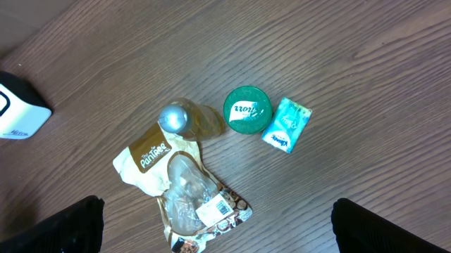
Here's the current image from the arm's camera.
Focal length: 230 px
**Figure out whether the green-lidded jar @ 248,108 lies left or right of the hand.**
Confirmed: right.

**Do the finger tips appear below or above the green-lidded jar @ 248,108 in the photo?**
In the photo, the finger tips are below the green-lidded jar @ 248,108.

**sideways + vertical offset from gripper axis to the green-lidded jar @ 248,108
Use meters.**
To center the green-lidded jar @ 248,108 on the tool axis, the gripper moves 0.031 m right and 0.033 m down.

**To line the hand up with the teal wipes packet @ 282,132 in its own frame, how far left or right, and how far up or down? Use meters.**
To center the teal wipes packet @ 282,132 on the tool axis, the gripper moves 0.090 m right and 0.084 m down.

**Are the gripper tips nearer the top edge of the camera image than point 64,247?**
Yes.

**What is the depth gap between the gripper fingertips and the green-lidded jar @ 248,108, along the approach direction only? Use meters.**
I'd say 0.210 m.

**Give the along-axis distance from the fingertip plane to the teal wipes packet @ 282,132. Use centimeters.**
24.4 cm in the pointing direction.

